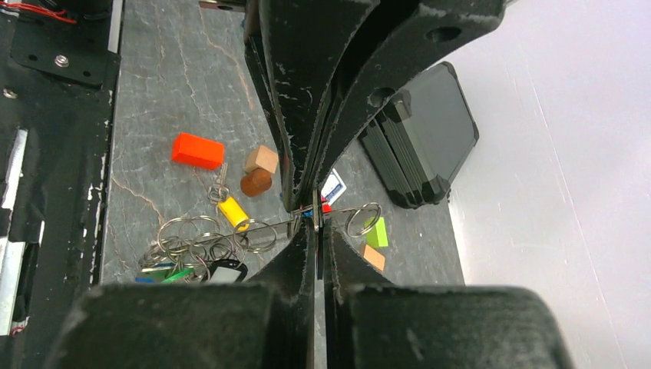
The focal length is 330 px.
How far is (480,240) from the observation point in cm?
76.6

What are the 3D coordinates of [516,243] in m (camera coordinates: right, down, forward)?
(0.416, 0.125, 0.713)

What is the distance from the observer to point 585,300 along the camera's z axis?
0.616m

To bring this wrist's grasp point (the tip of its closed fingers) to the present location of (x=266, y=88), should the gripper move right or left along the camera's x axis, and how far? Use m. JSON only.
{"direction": "left", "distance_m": 0.024}

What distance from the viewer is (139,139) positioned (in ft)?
1.155

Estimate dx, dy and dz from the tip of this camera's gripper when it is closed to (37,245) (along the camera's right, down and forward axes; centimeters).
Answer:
(-23.5, 3.3, 12.2)

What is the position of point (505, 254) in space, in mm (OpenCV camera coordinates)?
(399, 150, 725)

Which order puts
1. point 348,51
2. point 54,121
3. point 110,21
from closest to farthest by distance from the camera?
point 348,51 < point 54,121 < point 110,21

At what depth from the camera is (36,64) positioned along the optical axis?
0.989 feet

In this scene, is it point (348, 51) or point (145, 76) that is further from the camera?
point (145, 76)

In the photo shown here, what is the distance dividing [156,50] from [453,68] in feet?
2.044

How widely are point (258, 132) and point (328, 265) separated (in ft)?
1.298

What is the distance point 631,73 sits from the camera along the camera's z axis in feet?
1.991

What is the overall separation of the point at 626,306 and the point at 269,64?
76.9cm

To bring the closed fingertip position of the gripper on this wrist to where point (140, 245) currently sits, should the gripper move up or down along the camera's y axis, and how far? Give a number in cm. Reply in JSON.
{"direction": "down", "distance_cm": 4.2}

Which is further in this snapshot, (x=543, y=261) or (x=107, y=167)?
(x=543, y=261)

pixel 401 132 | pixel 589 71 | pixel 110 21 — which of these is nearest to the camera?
pixel 110 21

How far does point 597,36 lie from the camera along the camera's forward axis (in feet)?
2.132

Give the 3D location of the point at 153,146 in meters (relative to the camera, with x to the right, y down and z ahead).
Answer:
(-0.185, -0.043, 0.360)

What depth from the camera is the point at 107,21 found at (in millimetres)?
357

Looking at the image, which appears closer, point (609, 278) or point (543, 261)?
point (609, 278)

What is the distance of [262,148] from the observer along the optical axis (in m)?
0.425

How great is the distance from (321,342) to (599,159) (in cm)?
75.9

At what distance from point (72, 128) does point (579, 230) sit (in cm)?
81.3

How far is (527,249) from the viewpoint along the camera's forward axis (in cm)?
69.6

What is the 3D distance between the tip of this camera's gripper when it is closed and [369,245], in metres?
0.414

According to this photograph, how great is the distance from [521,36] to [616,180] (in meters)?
0.372
